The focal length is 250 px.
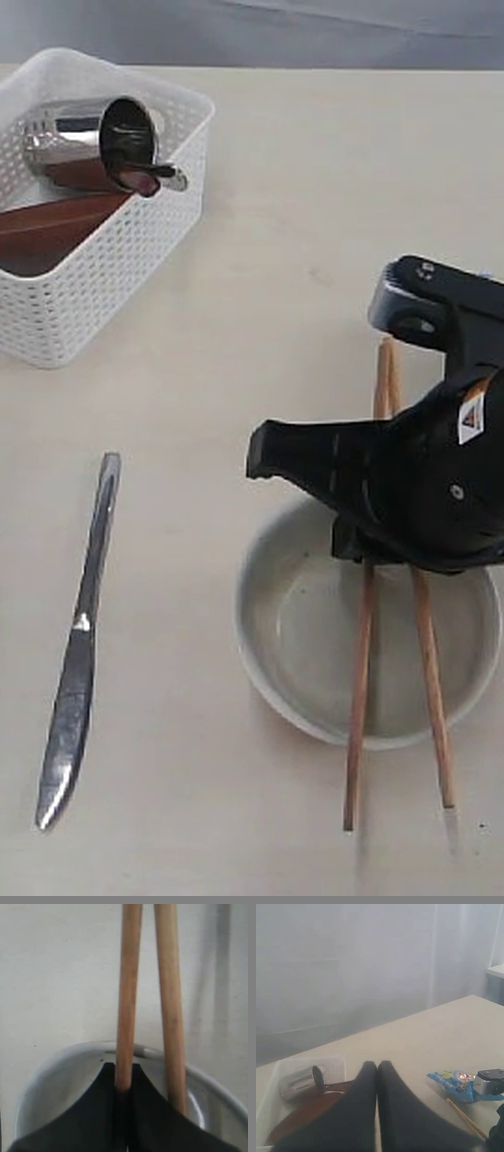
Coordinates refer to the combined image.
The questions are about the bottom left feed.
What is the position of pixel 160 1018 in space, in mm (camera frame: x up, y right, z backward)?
(6, 24, -165)

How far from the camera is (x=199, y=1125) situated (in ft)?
0.501

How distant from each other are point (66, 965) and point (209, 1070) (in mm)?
120

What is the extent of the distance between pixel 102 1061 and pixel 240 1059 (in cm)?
8.2

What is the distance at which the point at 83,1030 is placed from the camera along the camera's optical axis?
184mm

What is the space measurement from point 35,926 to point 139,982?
0.093m

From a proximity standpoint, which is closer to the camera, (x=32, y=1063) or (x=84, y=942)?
(x=84, y=942)

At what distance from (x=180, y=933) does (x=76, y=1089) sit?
0.120 metres

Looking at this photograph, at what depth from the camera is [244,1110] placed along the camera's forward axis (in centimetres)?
15.2

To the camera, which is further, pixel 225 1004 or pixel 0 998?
pixel 0 998

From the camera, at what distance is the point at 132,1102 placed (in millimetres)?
91

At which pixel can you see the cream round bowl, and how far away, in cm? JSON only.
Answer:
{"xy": [68, 1079], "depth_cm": 17.0}

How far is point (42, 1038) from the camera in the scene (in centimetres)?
19.7

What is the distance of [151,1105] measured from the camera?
8.1cm

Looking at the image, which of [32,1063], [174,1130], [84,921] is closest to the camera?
[174,1130]

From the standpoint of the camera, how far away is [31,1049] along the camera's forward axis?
20.1 cm

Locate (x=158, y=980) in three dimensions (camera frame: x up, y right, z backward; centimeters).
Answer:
(3.0, 2.2, -16.2)

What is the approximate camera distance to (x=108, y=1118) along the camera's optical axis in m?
0.072
